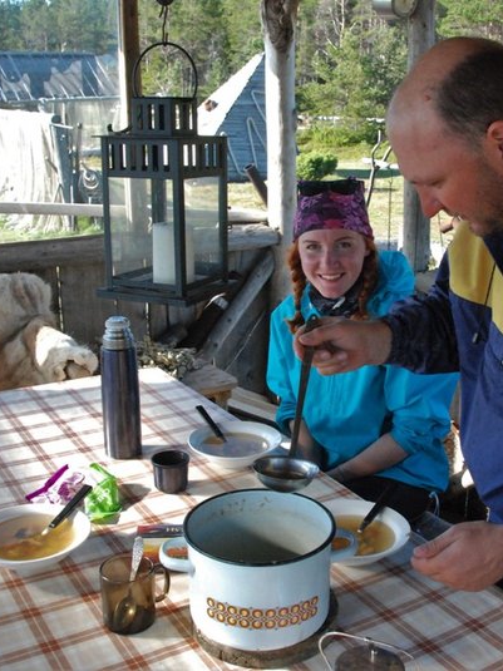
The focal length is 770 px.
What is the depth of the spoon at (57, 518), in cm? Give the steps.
Edge pixels: (19, 539), (92, 486)
True size parallel to the image plane ~ 17.1 cm
Size in the image = sqrt((92 - 19)**2 + (539 - 486)**2) = 90 px
Distance from the camera = focal length * true size / size in the image = 770 * 17.1 / 90 = 146.3 cm
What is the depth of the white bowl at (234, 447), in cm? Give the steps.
Edge pixels: (194, 453), (282, 435)
True size parallel to the image plane ~ 22.2 cm
Size in the image = sqrt((282 - 194)**2 + (453 - 435)**2) = 90 px
Distance from the camera = focal length * true size / size in the image = 770 * 22.2 / 90 = 189.9 cm
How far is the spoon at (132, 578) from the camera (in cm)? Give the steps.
Edge pixels: (138, 535), (130, 623)
True size parallel to the image plane ~ 13.5 cm
Size in the image = sqrt((138 - 130)**2 + (623 - 535)**2) = 88 px
Distance from the camera = focal length * true size / size in the image = 770 * 13.5 / 88 = 118.1 cm
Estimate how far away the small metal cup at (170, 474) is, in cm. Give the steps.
Edge pixels: (170, 448), (170, 494)
True size parallel to the image plane ~ 10.0 cm
Size in the image = 494 - 448 = 46 px
Distance from the camera = focal length * true size / size in the image = 770 * 10.0 / 46 = 167.4 cm
